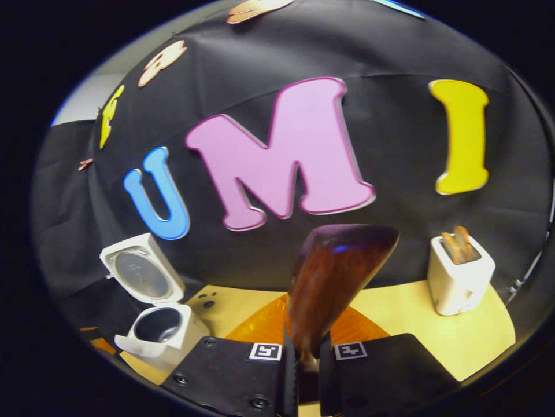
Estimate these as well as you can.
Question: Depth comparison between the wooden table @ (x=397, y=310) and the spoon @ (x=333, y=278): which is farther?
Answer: the wooden table

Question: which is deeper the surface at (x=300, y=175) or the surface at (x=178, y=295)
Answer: the surface at (x=178, y=295)

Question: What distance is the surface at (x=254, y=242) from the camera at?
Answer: ~48.3 cm

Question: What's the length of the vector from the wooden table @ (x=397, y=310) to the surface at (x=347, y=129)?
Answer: ~51.3 cm

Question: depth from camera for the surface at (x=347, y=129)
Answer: ~28.7 cm

